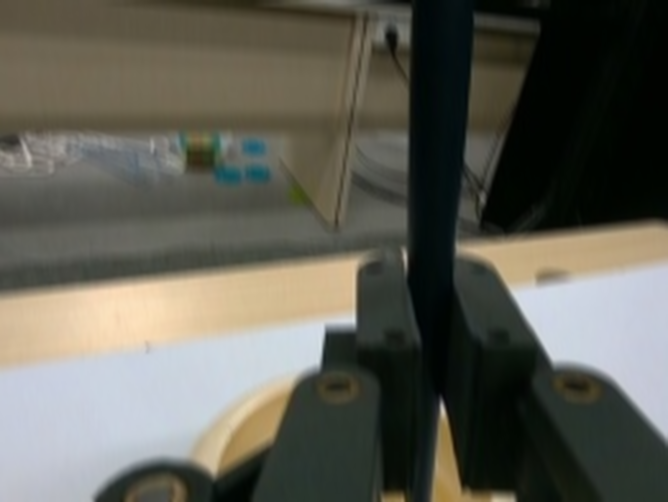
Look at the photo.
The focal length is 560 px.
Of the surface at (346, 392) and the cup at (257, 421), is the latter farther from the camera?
yes

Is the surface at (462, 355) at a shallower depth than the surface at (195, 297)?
yes

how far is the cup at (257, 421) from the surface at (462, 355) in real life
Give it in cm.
10.9 centimetres

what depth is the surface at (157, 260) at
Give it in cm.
159.6 centimetres

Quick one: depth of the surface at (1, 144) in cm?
209.2 centimetres

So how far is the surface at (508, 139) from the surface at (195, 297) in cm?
122.3 centimetres

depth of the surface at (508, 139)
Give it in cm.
144.8 centimetres

